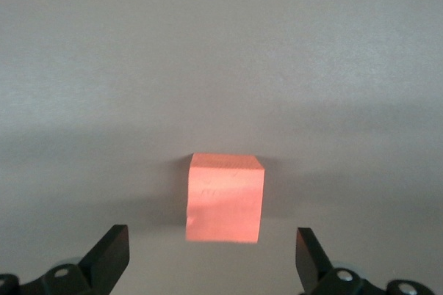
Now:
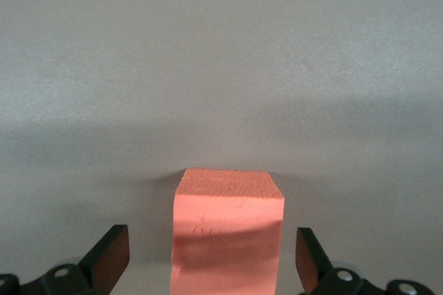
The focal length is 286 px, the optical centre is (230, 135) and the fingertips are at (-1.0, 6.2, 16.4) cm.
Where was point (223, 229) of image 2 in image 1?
[223, 190]
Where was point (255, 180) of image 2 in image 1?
[244, 160]
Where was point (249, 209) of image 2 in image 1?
[240, 177]
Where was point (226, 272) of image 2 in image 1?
[225, 221]
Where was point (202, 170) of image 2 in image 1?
[206, 154]
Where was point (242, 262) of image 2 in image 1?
[236, 214]
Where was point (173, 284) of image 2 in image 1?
[188, 229]
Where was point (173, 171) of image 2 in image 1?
[182, 155]
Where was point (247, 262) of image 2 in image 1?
[239, 214]
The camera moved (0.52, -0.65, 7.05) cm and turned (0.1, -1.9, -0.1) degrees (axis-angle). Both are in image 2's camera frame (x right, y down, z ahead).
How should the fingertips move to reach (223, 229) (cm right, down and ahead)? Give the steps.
Same point in image 1: (223, 190)
Lens distortion: small
With the camera's turn undone = (223, 190) rotated by (-0.1, 1.9, 0.1) degrees = (232, 190)
Disparity in y = 190 - 229 = -39 px
Pixels from centre = 190 - 135 = 55 px
Depth = (focal length * move down - pixels from centre * move ahead) / disparity = (286 * (-0.65) - 55 * 7.05) / (-39) = (-185.9 - 387.75) / (-39) = -573.65 / (-39) = 14.7 cm
Right of the camera = (x - centre x) * depth / focal length = (223 - 230) * 14.7 / 286 = -0.4 cm
Down from the camera = (y - centre y) * depth / focal length = (229 - 135) * 14.7 / 286 = 4.8 cm
Offset = (right, down, depth) - fingertips = (-0.4, 4.8, 14.7) - (-1.0, 6.2, 16.4) = (0.6, -1.4, -1.7) cm
Would the fingertips close on that exact spot? maybe
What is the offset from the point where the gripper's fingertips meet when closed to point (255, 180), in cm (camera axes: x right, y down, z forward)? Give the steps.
Same point in image 1: (244, 160)
Lens distortion: small
With the camera's turn undone = (244, 160) rotated by (-0.1, 1.9, 0.1) degrees = (253, 161)
Disparity in y = 161 - 180 = -19 px
Pixels from centre = 161 - 135 = 26 px
Depth = (focal length * move down - pixels from centre * move ahead) / disparity = (286 * (-0.65) - 26 * 7.05) / (-19) = (-185.9 - 183.3) / (-19) = -369.2 / (-19) = 19.4 cm
Right of the camera = (x - centre x) * depth / focal length = (255 - 230) * 19.4 / 286 = 1.7 cm
Down from the camera = (y - centre y) * depth / focal length = (180 - 135) * 19.4 / 286 = 3.1 cm
Offset = (right, down, depth) - fingertips = (1.7, 3.1, 19.4) - (-1.0, 6.2, 16.4) = (2.7, -3.1, 3.0) cm
Would the fingertips close on that exact spot? no
